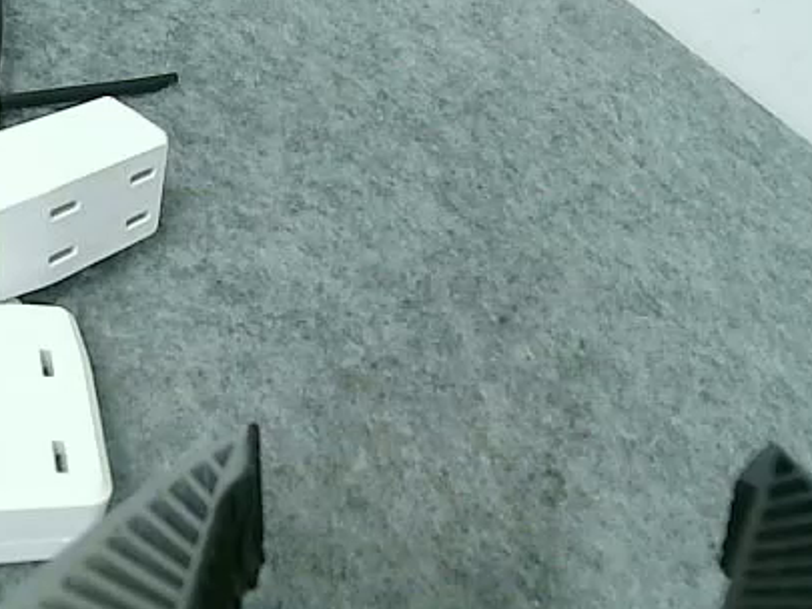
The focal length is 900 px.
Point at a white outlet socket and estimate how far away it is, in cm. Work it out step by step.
Position in the image: (11, 429)
Edges: (15, 303), (15, 561)
Apparent span = 561 - 303 = 258 px
Real span: about 4.8 cm
Distance from the camera = focal length * real span / apparent span = 900 * 4.8 / 258 = 16.7 cm
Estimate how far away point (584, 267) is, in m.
0.30
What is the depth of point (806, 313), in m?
0.35
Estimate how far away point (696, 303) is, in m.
0.32
